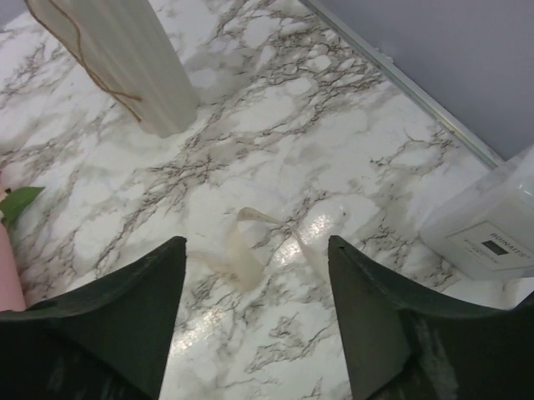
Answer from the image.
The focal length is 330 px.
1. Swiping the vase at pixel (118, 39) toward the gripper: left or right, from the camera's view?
Right
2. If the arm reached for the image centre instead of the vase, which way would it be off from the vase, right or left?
Right
